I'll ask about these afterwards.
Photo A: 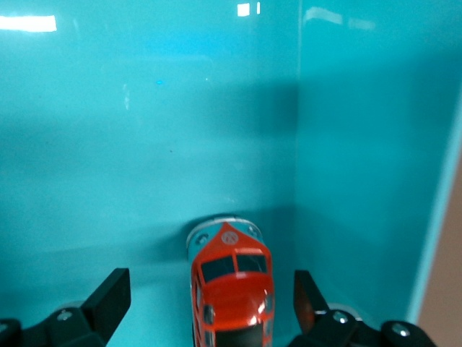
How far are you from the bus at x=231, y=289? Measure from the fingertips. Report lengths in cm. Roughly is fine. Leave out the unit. 2
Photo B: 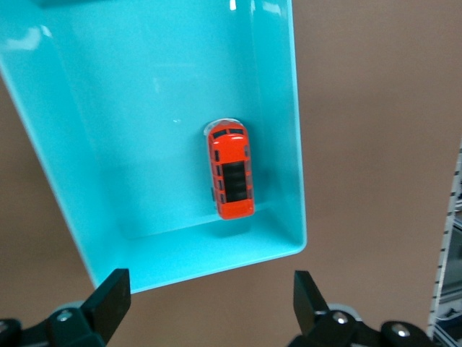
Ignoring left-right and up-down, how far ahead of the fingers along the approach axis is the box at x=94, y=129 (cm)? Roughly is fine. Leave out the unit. 19
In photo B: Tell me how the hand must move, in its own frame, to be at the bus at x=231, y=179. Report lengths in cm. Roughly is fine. 1 right, then 3 up, then 18 forward
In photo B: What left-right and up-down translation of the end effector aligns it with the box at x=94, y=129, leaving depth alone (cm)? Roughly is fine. 16 left, then 9 up
